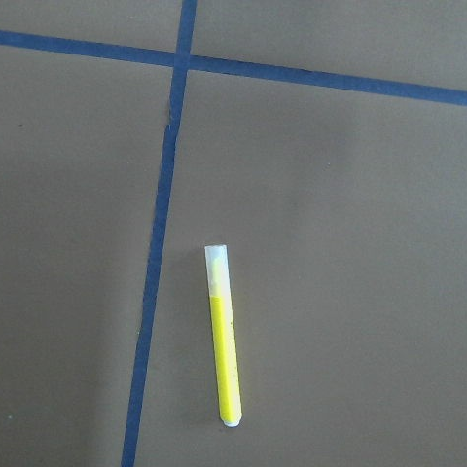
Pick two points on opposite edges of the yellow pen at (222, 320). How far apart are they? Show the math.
True size ≈ 13.4 cm
Edges: (215, 245), (232, 426)
Size in pixels = √((232 - 215)² + (426 - 245)²) = 182 px
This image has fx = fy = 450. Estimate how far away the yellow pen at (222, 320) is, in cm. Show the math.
Distance = focal length × true size / size in pixels = 450 × 13.4 / 182 = 33.1 cm
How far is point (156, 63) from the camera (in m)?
0.322
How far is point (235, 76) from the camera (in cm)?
32.2
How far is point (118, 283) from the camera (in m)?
0.333
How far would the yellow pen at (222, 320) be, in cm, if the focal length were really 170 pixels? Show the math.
Distance = focal length × true size / size in pixels = 170 × 13.4 / 182 = 12.5 cm
